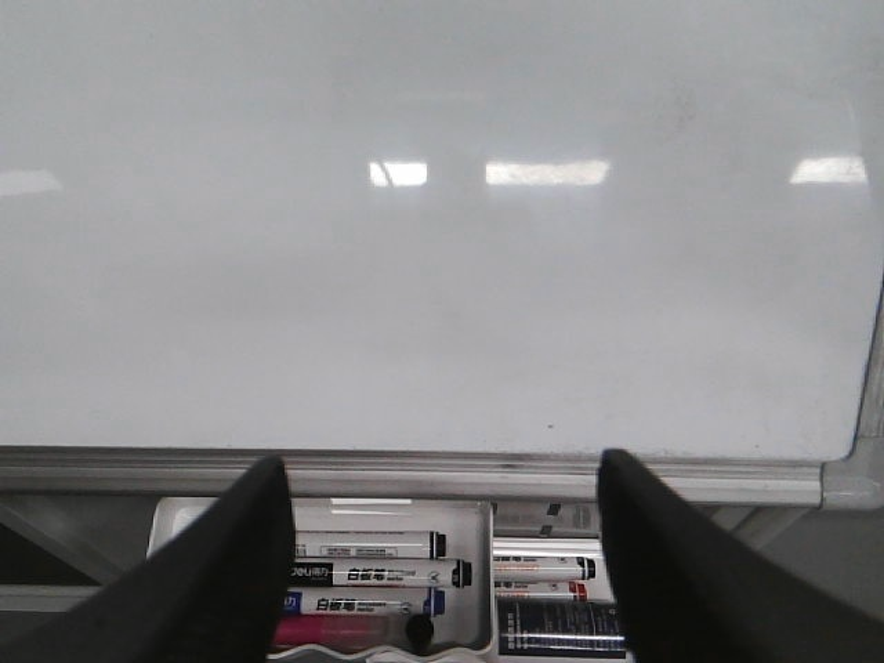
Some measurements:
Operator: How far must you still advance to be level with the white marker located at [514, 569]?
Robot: The white marker located at [514, 569]: 28.2 cm.
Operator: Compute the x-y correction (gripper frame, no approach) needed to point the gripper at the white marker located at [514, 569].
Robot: Shift 5.0 cm right and 26.0 cm down.
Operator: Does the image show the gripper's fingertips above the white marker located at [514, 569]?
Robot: Yes.
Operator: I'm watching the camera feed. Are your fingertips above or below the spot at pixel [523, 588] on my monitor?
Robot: In the image, the fingertips are above the spot at pixel [523, 588].
